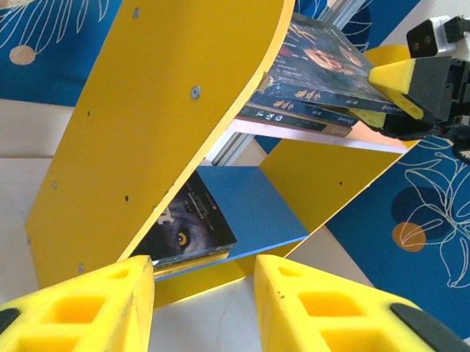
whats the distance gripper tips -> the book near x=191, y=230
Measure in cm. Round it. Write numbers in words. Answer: Thirty-eight centimetres.
